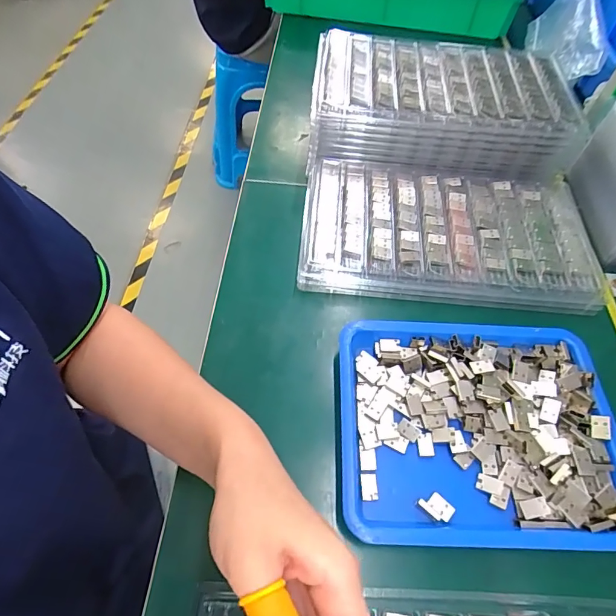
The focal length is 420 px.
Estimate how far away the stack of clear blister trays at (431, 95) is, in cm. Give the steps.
Edge pixels: (310, 113), (589, 130)
Actual span ~ 33.1 cm
Span in pixels = sqrt((589 - 310)**2 + (130 - 113)**2) = 280 px
Depth = focal length * actual span / span in pixels = 420 * 33.1 / 280 = 49.6 cm
